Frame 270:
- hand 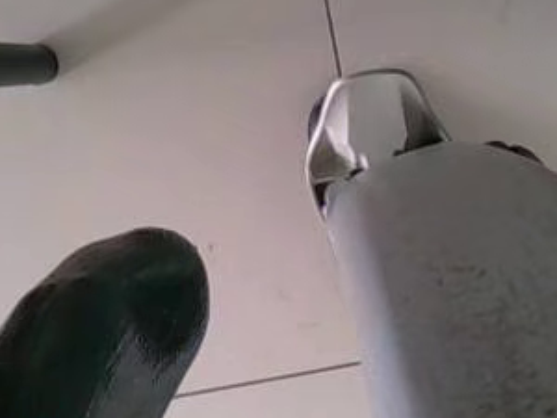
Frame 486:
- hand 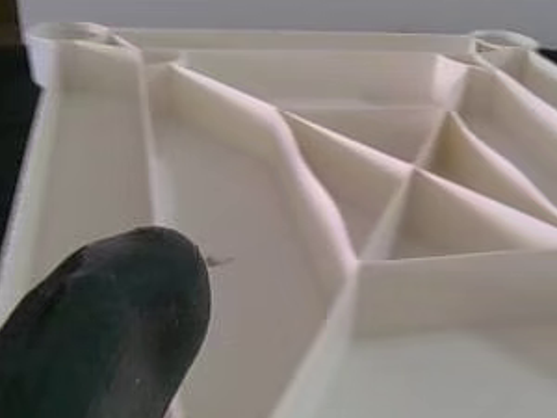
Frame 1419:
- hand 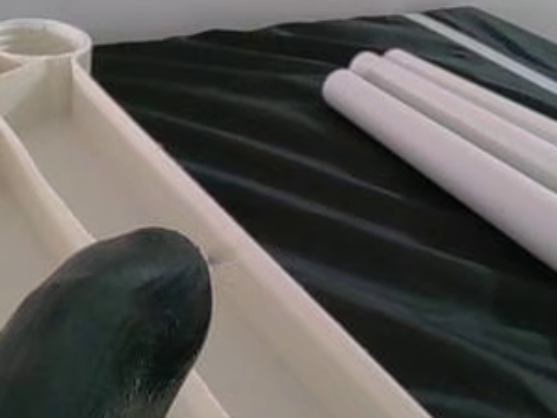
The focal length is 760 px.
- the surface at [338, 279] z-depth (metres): 0.348
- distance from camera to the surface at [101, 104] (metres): 0.377
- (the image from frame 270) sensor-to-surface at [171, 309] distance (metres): 0.093
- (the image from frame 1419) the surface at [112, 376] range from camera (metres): 0.069
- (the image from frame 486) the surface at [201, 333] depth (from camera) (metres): 0.099
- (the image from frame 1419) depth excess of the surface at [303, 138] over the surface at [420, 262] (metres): 0.110
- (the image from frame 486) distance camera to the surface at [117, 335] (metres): 0.074
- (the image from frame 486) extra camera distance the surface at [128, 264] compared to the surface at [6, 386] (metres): 0.022
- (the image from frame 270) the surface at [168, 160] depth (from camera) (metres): 0.645
